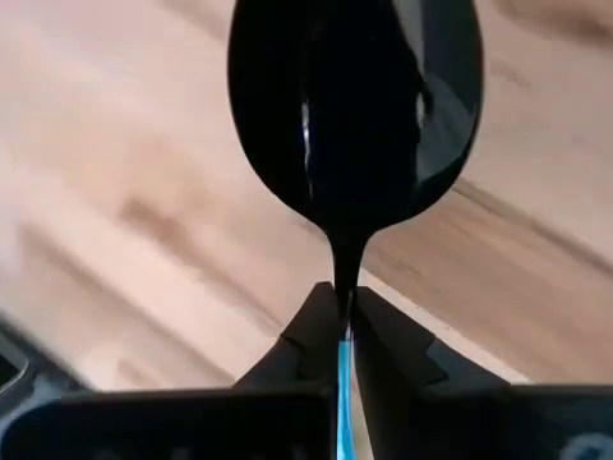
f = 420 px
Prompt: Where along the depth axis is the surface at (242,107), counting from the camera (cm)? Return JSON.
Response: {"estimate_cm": 9.0}

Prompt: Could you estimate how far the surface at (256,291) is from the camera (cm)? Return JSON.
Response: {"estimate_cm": 15.2}

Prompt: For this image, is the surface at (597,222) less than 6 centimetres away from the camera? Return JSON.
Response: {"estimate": false}

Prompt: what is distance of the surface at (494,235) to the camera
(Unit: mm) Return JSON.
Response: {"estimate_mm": 106}

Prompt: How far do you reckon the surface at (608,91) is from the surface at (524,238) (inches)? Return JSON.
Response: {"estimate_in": 1.5}

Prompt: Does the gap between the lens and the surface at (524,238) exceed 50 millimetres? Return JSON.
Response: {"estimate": true}

